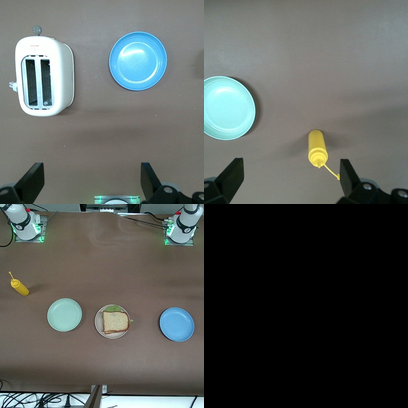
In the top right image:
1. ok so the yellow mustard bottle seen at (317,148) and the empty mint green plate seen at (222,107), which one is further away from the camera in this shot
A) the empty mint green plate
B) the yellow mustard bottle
A)
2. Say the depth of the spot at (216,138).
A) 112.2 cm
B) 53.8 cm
B)
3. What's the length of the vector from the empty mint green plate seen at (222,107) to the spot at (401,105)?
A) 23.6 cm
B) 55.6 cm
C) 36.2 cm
B)
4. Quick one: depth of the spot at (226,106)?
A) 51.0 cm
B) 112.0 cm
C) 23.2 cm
A)
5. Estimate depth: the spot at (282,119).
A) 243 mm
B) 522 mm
B)
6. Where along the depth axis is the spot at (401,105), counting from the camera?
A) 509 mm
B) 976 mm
A)
